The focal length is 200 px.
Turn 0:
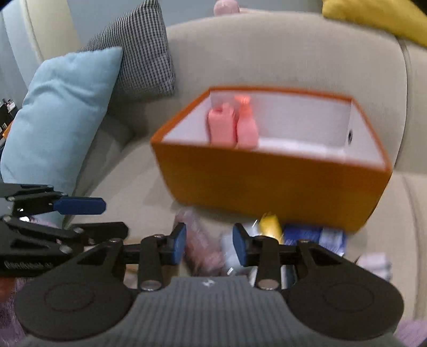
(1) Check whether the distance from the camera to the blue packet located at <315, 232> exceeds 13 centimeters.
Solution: Yes
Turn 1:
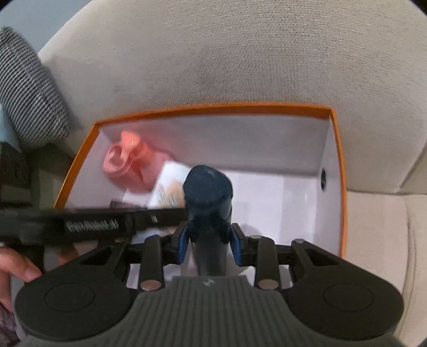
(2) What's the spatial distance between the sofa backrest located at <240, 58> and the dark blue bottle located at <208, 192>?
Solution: 12 centimeters
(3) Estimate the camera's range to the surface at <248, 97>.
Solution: 16 centimeters
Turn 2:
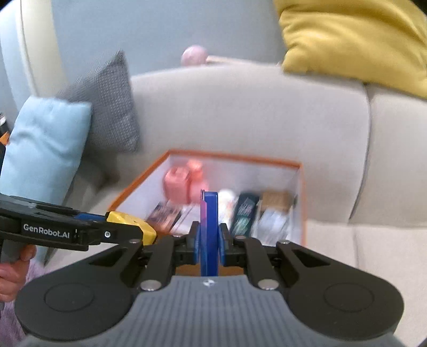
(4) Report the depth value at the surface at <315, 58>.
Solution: 31 centimeters
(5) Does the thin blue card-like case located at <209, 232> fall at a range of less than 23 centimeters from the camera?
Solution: Yes
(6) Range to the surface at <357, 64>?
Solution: 28 centimeters
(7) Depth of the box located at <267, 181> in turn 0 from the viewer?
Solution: 20 centimeters
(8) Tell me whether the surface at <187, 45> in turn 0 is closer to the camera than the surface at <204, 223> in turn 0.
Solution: No
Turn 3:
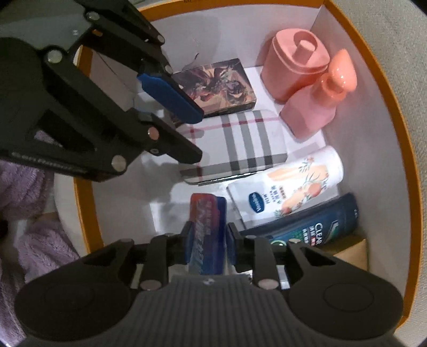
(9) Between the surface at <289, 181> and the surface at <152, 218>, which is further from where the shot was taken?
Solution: The surface at <152, 218>
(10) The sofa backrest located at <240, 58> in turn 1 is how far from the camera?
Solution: 14 centimeters
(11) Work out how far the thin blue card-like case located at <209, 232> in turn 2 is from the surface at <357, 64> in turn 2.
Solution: 44 centimeters
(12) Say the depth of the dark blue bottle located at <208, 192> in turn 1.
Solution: 9 centimeters
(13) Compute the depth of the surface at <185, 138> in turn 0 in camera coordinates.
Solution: 31 centimeters
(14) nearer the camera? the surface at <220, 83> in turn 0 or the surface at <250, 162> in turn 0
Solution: The surface at <250, 162> in turn 0
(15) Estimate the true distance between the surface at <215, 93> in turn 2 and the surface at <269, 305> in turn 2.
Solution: 43 centimeters
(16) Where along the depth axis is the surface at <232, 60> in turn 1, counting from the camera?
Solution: 14 centimeters
